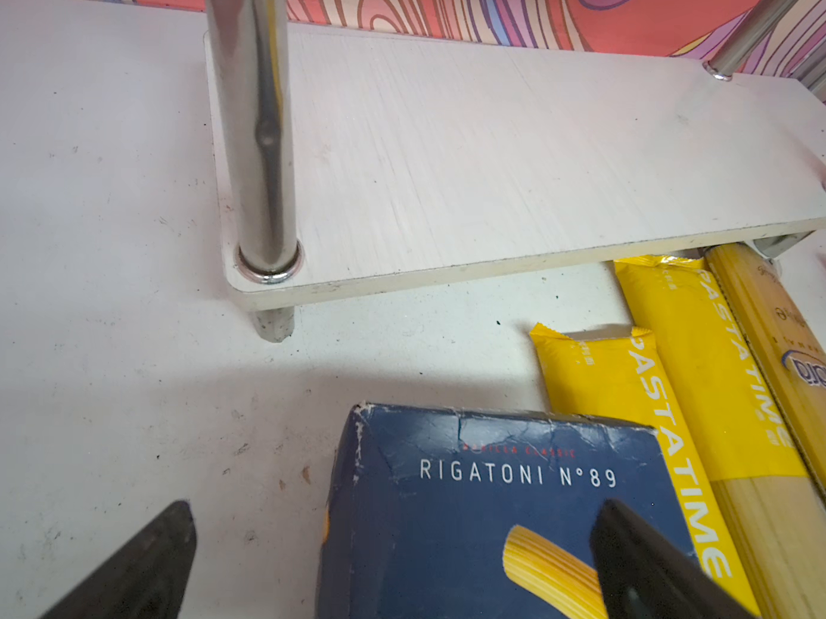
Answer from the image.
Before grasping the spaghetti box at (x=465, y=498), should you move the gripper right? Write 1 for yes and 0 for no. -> 1
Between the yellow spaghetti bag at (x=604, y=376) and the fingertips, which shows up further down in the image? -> the fingertips
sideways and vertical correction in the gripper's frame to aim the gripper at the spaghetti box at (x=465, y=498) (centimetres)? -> right 3 cm, down 4 cm
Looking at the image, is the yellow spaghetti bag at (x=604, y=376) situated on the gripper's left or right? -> right
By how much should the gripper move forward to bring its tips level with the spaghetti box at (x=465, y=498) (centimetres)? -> 4 cm
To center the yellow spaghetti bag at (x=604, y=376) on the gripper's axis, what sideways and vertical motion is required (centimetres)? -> right 13 cm, down 6 cm
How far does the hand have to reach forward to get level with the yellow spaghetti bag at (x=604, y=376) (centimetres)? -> 13 cm
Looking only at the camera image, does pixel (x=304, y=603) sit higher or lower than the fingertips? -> lower
